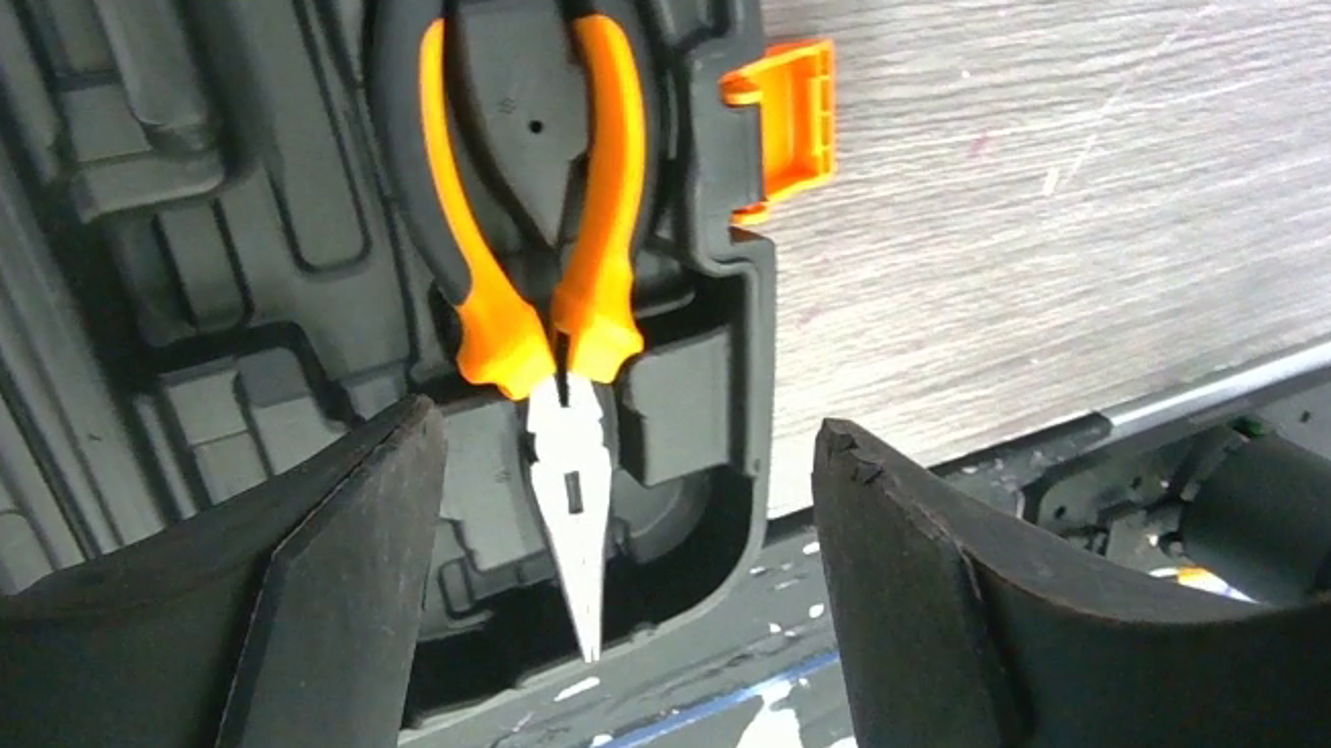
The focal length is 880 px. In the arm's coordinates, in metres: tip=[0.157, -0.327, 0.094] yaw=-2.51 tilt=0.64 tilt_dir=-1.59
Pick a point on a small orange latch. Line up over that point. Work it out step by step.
Small orange latch: pixel (785, 84)
Where the gripper would land: (536, 342)
Gap right in the picture: about 0.077 m
Gap up in the picture: about 0.048 m
Picture right, in the arm's axes = (cos(yaw), sin(yaw)) = (cos(-2.51), sin(-2.51)) = (-0.807, -0.590)
Picture up, in the arm's axes = (-sin(yaw), cos(yaw)) = (0.590, -0.807)
Move = gap right * picture right + gap up * picture up = 0.077 * (-0.807, -0.590) + 0.048 * (0.590, -0.807) = (-0.034, -0.084) m
Goal = tip + move = (0.157, -0.327) + (-0.034, -0.084) = (0.123, -0.411) m
Length of the move = sqrt((-0.034)^2 + (-0.084)^2) = 0.091 m
Lined up before moving (within 0.02 m)? 0.091 >= 0.02, so no
